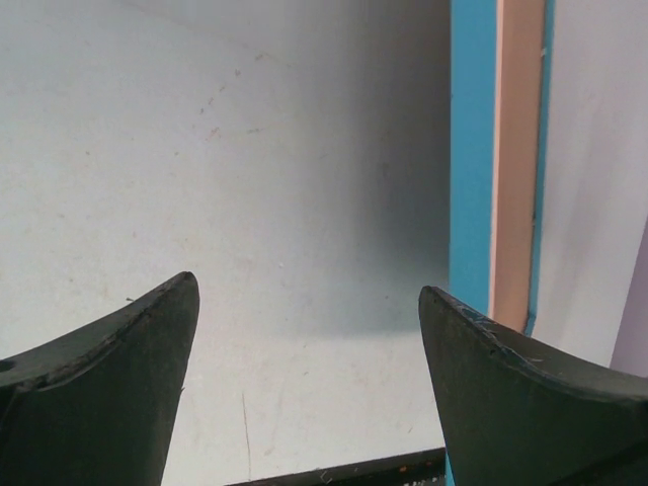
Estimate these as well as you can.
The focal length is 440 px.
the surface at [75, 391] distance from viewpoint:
0.072 m.
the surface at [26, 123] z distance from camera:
0.217 m.
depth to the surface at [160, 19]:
0.247 m.
